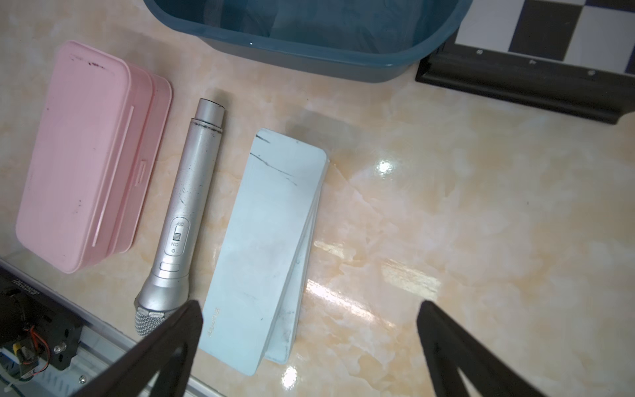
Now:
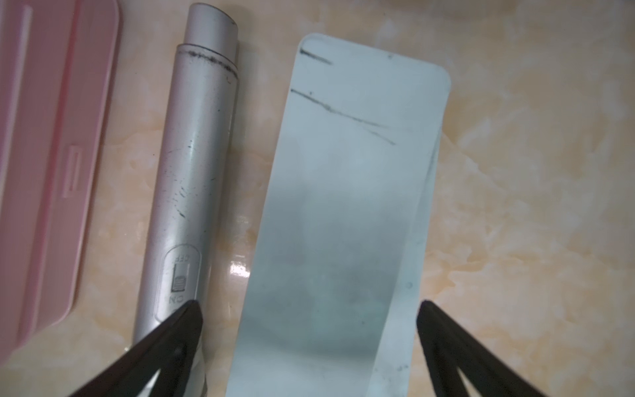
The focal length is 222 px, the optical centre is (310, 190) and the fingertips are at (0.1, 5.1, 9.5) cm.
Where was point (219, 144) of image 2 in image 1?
[205, 168]
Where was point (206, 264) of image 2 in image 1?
[193, 230]
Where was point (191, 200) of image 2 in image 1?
[187, 195]
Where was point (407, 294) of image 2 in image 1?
[296, 266]
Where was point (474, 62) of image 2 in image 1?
[363, 130]
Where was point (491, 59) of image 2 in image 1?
[374, 129]
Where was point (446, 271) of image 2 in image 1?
[338, 263]
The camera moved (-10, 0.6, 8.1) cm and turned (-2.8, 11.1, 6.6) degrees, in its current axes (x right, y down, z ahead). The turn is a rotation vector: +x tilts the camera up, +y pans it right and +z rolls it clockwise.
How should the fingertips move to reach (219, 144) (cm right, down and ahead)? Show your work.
Same point in image 1: (205, 168)
Lens distortion: small
Corrected for the turn = (205, 168) rotated by (2.8, -11.1, -6.6) degrees = (143, 170)
Disparity in x = 143 - 219 = -76 px
Pixels from centre = 143 - 310 = -167 px
Depth = (focal length * move right - pixels from centre * move ahead) / disparity = (222 * (-10) - (-167) * 8.1) / (-76) = (-2220 - (-1352.7)) / (-76) = -867.3 / (-76) = 11.4 cm
Right of the camera: about -4.7 cm
Down from the camera: about -2.2 cm
Offset = (right, down, depth) - fingertips = (-4.7, -2.2, 11.4) - (0.1, 5.1, 9.5) = (-4.8, -7.3, 1.9) cm
If I closed now, would that point be between the fingertips? no
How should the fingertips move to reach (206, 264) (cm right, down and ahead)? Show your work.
Same point in image 1: (193, 230)
Lens distortion: small
Corrected for the turn = (193, 230) rotated by (2.8, -11.1, -6.6) degrees = (138, 241)
Disparity in x = 138 - 206 = -68 px
Pixels from centre = 138 - 310 = -172 px
Depth = (focal length * move right - pixels from centre * move ahead) / disparity = (222 * (-10) - (-172) * 8.1) / (-68) = (-2220 - (-1393.2)) / (-68) = -826.8 / (-68) = 12.2 cm
Right of the camera: about -5.7 cm
Down from the camera: about 3.8 cm
Offset = (right, down, depth) - fingertips = (-5.7, 3.8, 12.2) - (0.1, 5.1, 9.5) = (-5.8, -1.3, 2.7) cm
If I closed now, would that point be between the fingertips? no
